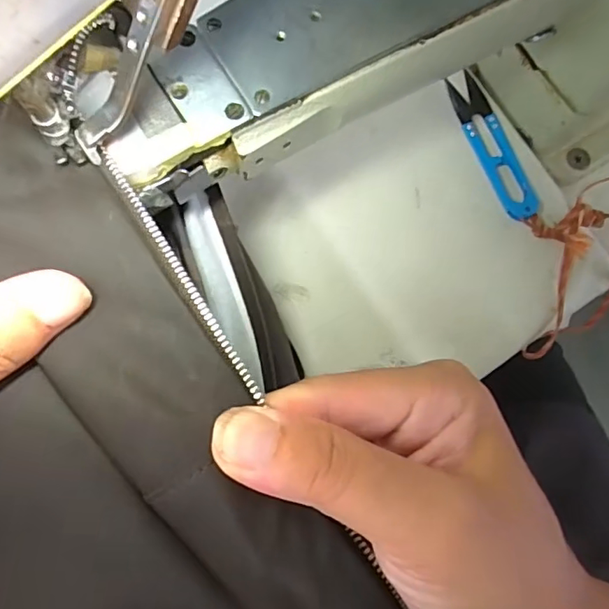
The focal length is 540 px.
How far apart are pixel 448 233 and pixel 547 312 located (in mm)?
74

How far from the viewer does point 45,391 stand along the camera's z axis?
0.162m

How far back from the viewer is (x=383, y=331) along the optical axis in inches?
12.36

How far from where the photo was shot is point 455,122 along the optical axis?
330mm

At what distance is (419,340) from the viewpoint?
0.312m

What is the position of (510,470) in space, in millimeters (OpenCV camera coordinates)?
(61, 49, 159)

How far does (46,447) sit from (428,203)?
247 millimetres

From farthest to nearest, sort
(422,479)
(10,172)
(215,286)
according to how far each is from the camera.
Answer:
(215,286), (10,172), (422,479)

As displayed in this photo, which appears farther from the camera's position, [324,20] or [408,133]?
[408,133]

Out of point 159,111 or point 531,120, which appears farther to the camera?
point 531,120

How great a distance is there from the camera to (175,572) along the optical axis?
0.159 m

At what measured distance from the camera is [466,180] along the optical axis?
12.81 inches

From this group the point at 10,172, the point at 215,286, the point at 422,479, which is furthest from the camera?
the point at 215,286

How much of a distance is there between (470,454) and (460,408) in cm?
1.4

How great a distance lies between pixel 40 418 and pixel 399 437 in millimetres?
108

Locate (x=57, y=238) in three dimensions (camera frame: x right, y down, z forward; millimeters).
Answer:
(-76, -21, 168)

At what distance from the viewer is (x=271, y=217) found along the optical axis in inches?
12.77

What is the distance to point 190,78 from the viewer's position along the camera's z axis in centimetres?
19.0

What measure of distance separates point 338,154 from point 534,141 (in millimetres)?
125

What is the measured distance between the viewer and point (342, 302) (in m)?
0.319

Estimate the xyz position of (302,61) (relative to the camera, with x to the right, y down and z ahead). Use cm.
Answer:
(-0.1, -8.7, 19.3)

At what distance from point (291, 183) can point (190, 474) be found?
0.709 ft

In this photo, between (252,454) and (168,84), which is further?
(168,84)
